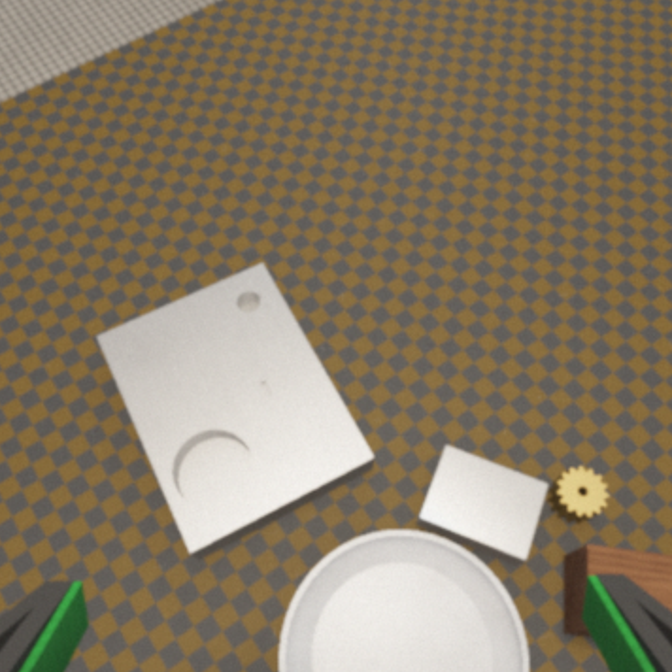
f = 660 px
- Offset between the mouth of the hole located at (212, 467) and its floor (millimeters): 18
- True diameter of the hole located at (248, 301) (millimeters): 17
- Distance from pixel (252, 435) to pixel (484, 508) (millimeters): 155
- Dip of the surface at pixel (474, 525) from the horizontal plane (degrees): 1
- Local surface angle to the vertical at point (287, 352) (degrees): 90
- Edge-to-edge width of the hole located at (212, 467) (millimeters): 51
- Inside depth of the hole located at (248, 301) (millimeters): 15
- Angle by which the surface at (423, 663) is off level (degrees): 0
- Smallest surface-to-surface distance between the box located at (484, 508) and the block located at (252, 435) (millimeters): 40
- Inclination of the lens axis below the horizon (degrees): 63
